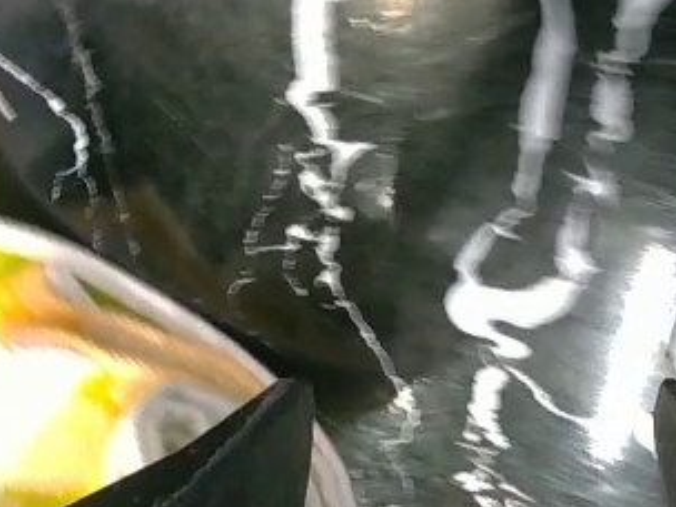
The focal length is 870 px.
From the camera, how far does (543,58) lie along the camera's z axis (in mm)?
118

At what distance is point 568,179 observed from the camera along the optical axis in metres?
0.130

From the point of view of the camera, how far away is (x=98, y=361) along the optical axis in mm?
198

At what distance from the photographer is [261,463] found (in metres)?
0.120

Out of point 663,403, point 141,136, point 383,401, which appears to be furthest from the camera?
point 383,401

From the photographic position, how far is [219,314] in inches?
7.52

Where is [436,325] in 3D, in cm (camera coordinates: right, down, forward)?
(1.9, 1.4, 16.5)

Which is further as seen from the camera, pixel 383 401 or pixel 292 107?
pixel 383 401

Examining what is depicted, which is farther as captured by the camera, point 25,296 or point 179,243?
point 25,296

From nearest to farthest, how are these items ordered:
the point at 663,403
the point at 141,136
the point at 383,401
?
the point at 663,403 < the point at 141,136 < the point at 383,401

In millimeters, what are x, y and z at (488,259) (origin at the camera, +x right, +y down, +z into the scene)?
(26, 1, 148)

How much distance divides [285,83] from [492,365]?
0.066 metres

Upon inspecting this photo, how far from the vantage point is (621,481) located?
175 mm

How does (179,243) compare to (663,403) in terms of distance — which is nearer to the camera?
(663,403)

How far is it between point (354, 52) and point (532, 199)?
0.115ft

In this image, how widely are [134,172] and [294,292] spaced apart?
37mm

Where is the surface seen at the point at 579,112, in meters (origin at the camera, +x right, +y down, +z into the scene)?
(0.034, -0.020, 0.121)

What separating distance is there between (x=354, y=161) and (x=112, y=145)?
0.049m

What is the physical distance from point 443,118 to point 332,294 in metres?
0.051

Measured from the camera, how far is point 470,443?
0.187 m

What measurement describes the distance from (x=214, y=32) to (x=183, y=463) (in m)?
0.067

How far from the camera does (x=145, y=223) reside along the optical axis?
180 millimetres

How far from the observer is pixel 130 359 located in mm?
194
